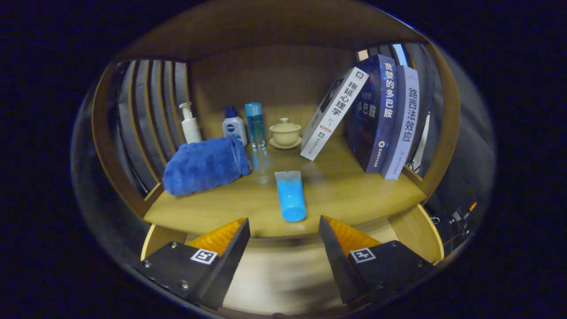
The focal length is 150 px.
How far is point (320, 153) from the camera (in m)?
0.356
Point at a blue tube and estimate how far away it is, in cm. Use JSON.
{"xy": [291, 195], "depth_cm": 18.1}
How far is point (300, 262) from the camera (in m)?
0.218
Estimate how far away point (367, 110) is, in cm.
24.2
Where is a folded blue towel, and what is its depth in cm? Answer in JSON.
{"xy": [206, 165], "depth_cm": 22.2}
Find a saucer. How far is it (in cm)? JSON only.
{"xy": [289, 147], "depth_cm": 36.9}
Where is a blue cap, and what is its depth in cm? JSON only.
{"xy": [231, 111], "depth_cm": 34.8}
